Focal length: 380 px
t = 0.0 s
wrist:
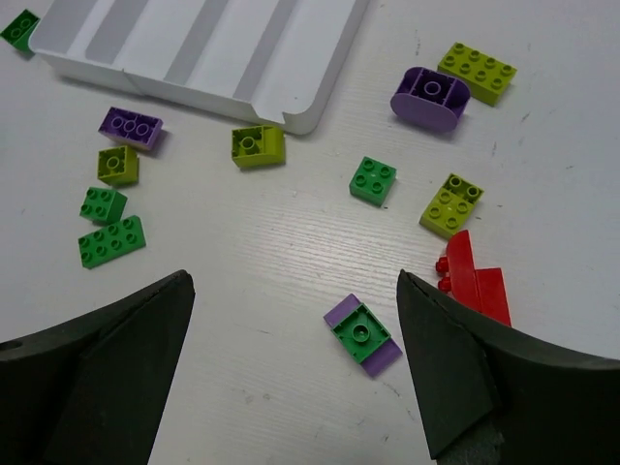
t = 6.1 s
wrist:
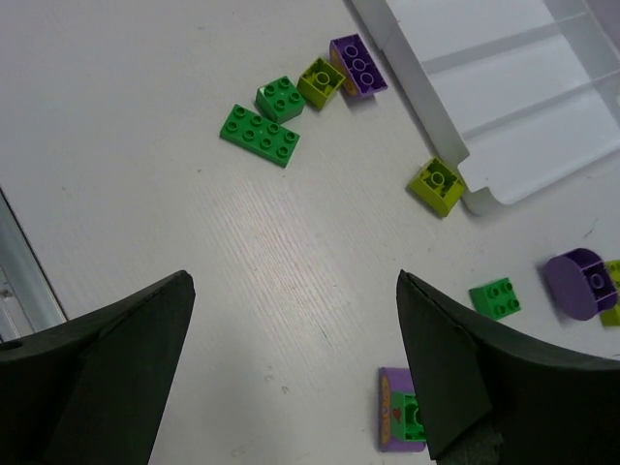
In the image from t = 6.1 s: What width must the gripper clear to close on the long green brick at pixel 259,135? around 33 millimetres
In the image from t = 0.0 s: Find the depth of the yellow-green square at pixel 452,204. around 317 millimetres
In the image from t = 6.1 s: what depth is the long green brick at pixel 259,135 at around 331 millimetres
